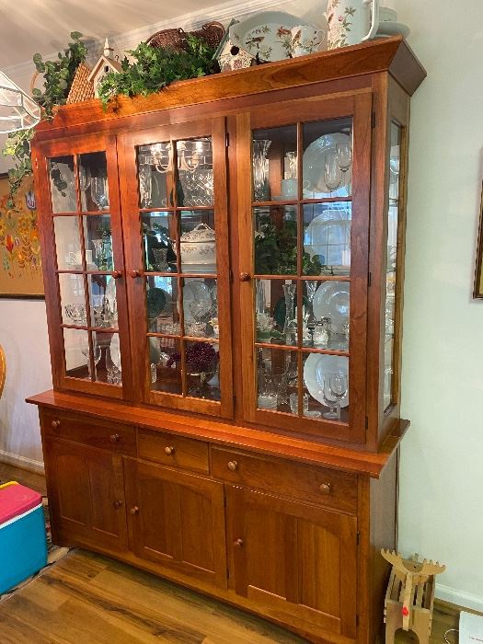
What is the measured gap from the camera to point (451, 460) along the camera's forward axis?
1989 millimetres

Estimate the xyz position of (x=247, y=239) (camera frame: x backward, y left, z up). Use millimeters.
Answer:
(-1800, -23, 298)

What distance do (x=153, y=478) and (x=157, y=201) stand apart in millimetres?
1167

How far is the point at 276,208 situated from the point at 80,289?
1.06m

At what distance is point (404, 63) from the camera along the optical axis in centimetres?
157

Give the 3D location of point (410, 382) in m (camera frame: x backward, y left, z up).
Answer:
(-2.01, -0.68, -0.24)

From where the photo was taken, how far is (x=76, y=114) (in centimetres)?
207

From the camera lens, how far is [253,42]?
5.90 feet

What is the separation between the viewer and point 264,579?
6.34 ft

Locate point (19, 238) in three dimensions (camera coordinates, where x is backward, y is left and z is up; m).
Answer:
(-2.98, 1.33, 0.50)

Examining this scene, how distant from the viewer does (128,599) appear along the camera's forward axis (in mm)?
2174

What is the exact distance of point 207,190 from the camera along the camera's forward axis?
6.22 ft

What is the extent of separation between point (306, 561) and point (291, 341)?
808mm

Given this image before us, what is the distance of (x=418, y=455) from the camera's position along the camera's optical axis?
2.05 meters

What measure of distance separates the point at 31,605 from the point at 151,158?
6.47 ft

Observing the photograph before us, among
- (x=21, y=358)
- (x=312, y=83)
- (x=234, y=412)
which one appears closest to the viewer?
(x=312, y=83)

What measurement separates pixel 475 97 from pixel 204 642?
226 centimetres

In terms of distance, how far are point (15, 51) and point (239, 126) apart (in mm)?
1591

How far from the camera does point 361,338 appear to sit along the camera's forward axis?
1.65 metres

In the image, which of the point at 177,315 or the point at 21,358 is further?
the point at 21,358

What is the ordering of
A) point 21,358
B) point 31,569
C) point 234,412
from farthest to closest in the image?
point 21,358, point 31,569, point 234,412

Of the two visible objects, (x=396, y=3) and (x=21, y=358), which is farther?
(x=21, y=358)
